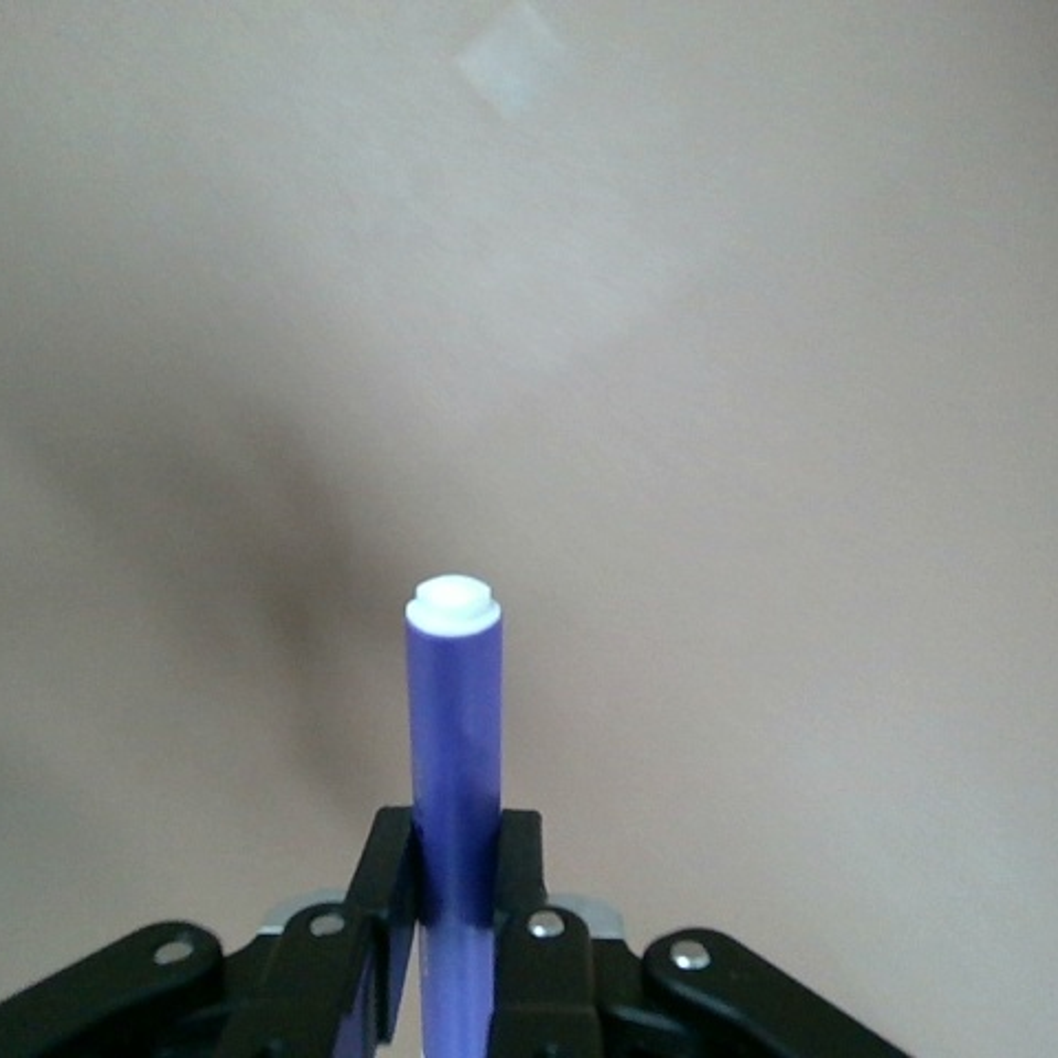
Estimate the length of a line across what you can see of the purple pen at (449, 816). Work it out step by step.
Physical span ≈ 1.4 cm
Edges: (415, 816), (499, 816)
Span in pixels = 499 − 415 = 84 px
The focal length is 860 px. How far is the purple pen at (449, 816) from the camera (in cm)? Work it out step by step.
Depth = focal length × physical span / span in pixels = 860 × 1.4 / 84 = 14.3 cm
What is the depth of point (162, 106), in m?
0.257
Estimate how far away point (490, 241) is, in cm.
27.9
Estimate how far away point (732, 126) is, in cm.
27.8
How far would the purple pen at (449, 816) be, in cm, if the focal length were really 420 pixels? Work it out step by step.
Depth = focal length × physical span / span in pixels = 420 × 1.4 / 84 = 7.0 cm
